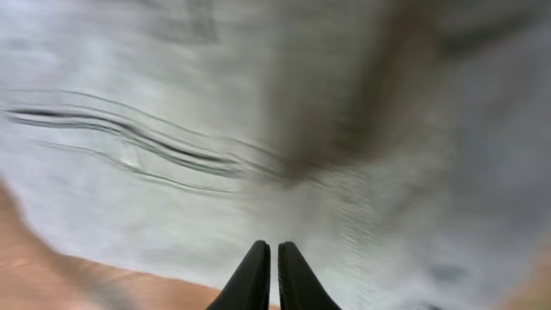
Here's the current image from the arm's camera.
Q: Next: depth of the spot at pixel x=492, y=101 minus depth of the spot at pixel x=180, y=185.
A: -2.7 inches
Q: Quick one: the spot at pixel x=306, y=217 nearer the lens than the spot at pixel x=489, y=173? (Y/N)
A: N
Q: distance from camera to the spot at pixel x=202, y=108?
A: 5.5 inches
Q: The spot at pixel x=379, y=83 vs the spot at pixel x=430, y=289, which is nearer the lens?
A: The spot at pixel x=379, y=83
